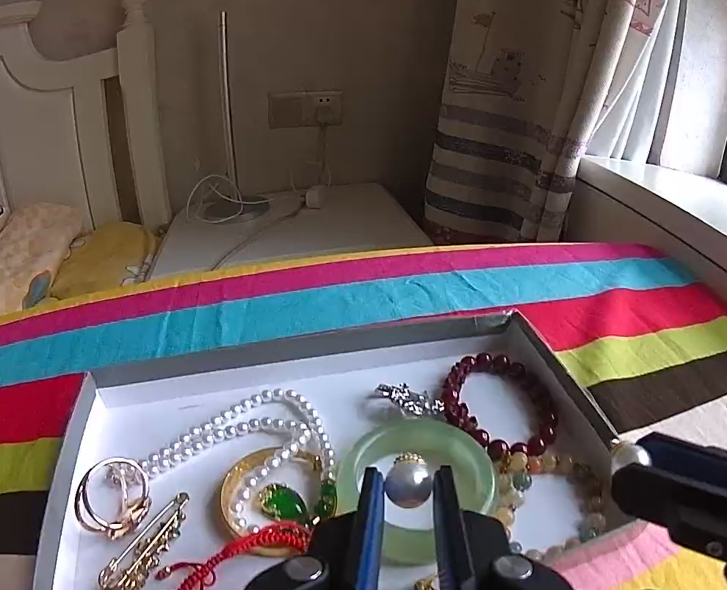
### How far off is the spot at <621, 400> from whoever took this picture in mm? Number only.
261

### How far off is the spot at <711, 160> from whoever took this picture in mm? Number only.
696

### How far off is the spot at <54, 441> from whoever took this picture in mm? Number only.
237

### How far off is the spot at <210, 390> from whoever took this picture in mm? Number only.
269

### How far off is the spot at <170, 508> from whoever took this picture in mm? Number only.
196

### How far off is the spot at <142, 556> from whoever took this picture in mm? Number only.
168

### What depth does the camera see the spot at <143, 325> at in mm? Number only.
348

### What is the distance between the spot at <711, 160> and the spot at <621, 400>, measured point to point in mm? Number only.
775

